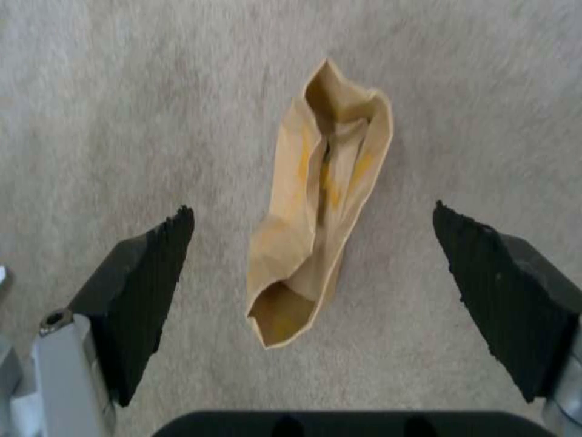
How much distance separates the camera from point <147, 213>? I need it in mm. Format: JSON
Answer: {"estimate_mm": 358}
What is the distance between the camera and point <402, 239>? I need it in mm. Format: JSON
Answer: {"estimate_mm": 237}
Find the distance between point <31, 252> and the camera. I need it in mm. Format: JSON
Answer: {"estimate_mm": 461}
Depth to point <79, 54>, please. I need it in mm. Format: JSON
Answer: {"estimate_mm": 439}
